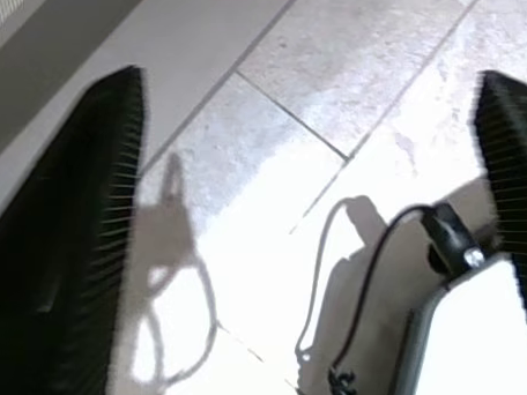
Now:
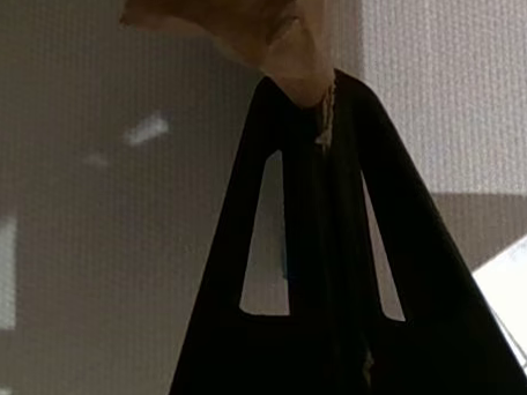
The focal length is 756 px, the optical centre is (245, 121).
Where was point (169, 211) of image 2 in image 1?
out of view
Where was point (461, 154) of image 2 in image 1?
out of view
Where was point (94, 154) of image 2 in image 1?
out of view
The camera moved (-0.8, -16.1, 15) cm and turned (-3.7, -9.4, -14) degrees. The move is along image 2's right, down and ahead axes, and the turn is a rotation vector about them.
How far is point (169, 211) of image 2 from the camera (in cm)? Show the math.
Same point in image 1: out of view, so can't triangulate
Depth by eye ≈ 16.7 cm
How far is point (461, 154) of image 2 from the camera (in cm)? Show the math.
Same point in image 1: out of view, so can't triangulate
Depth by eye ≈ 17.2 cm
